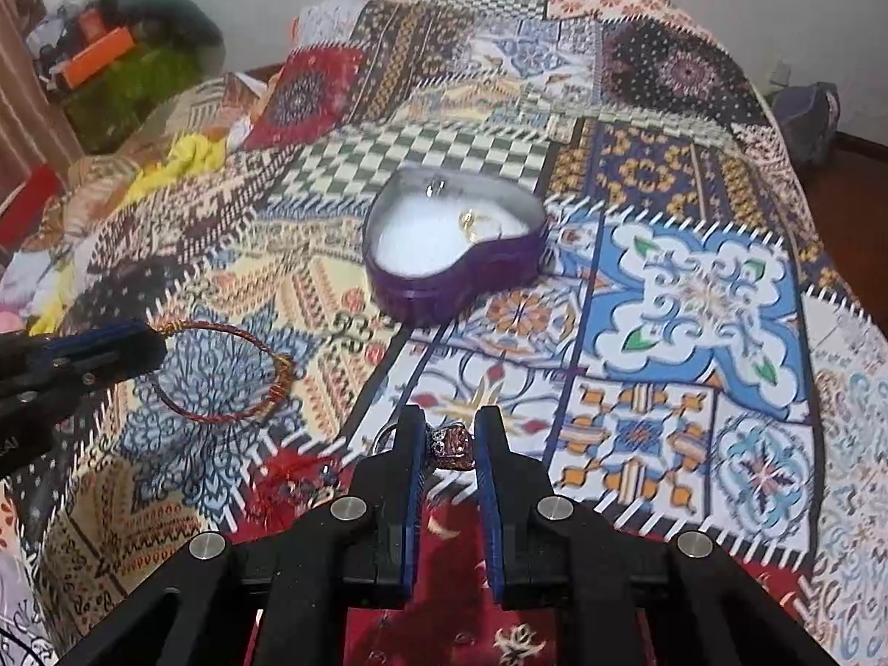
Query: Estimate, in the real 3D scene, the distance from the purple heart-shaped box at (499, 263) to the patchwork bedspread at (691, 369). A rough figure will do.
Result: Approximately 4 inches
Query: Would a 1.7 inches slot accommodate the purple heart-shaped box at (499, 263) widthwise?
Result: No
